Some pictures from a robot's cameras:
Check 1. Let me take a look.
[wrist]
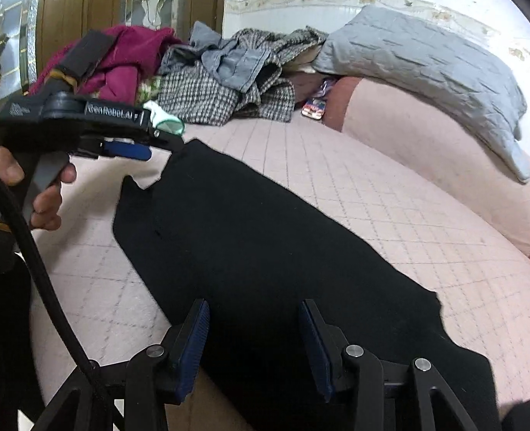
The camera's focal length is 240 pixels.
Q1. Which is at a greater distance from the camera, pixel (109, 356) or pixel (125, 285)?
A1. I'd go with pixel (125, 285).

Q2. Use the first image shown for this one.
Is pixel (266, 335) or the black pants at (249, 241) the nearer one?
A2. The closer one is pixel (266, 335).

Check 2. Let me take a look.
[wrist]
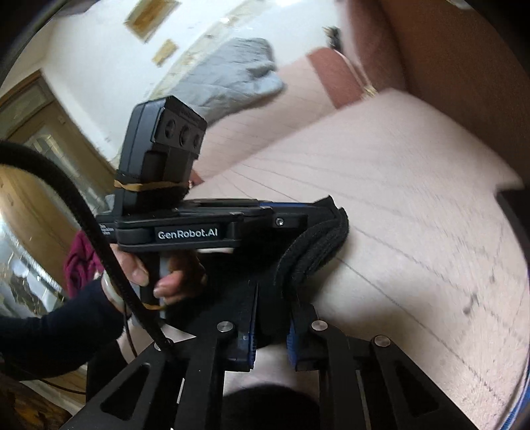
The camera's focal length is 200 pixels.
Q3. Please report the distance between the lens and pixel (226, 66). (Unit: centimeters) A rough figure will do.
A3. The depth is 52 centimeters.

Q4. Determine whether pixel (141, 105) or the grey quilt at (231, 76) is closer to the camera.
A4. Pixel (141, 105) is closest.

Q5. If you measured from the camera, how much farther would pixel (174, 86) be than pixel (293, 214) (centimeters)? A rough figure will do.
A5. It's 61 centimeters deeper.

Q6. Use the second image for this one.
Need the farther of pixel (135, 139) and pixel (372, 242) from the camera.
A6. pixel (372, 242)

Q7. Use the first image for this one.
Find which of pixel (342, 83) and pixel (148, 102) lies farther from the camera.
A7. The more distant is pixel (342, 83).

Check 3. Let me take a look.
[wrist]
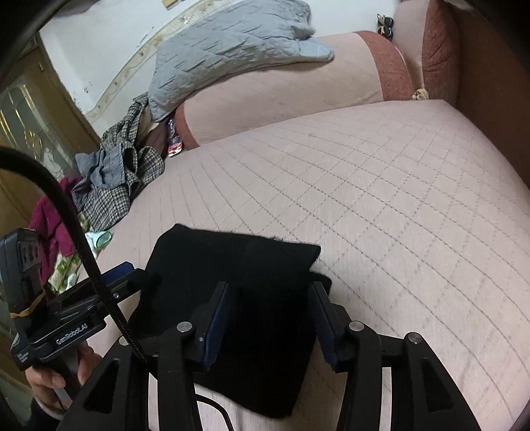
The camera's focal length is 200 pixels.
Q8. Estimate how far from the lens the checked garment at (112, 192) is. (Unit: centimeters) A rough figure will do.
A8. The depth is 51 centimeters.

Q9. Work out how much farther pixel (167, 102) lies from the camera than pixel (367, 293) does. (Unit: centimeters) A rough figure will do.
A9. Pixel (167, 102) is 41 centimeters farther back.

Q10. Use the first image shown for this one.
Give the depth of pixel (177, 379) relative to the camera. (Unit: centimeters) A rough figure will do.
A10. Approximately 6 centimeters.

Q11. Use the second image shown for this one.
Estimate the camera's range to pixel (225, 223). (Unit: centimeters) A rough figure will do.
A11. About 10 centimeters.

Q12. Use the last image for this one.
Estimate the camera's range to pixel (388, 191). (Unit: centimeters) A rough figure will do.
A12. The depth is 21 centimeters.

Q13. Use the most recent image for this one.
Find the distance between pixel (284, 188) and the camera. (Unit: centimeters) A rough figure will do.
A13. Pixel (284, 188) sits about 29 centimeters away.

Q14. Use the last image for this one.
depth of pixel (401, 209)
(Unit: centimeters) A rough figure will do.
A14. It's roughly 19 centimeters from the lens.

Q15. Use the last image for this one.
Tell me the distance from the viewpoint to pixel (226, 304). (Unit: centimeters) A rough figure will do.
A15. Its depth is about 10 centimeters.

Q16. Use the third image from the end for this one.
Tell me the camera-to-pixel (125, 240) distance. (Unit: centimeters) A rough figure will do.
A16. 18 centimeters or so.

